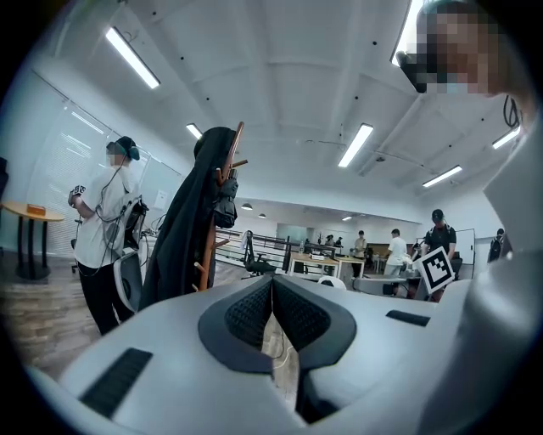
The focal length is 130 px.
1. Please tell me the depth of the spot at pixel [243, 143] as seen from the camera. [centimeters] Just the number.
365.3
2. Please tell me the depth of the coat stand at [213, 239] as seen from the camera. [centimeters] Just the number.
55.5
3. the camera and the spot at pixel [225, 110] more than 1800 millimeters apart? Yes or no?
yes
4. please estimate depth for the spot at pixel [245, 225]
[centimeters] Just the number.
559.3
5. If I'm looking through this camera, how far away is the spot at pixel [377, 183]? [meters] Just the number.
3.609
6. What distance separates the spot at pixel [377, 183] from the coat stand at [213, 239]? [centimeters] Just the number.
503.1
